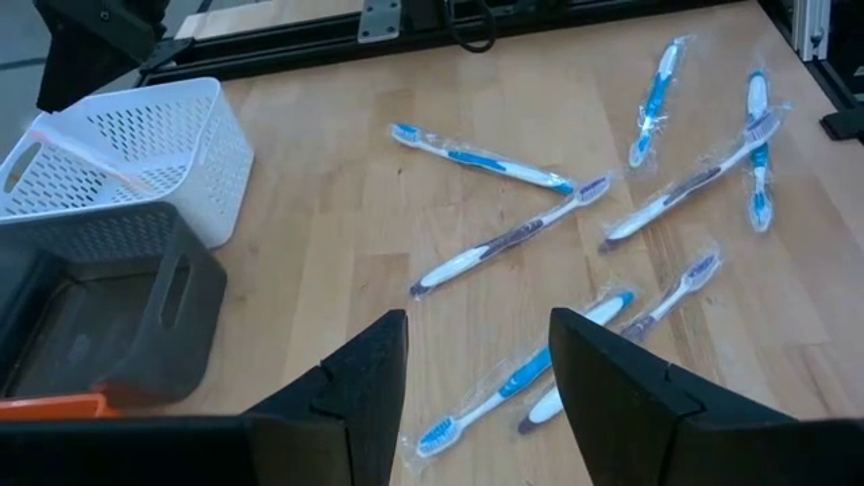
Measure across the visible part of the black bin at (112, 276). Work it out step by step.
Real size ≈ 15.1 cm
Opposite edges: (113, 209), (113, 407)
Size in the image = 407 - 209 = 198 px
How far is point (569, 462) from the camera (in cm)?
26.6
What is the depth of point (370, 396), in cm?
7.0
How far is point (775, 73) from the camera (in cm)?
40.5
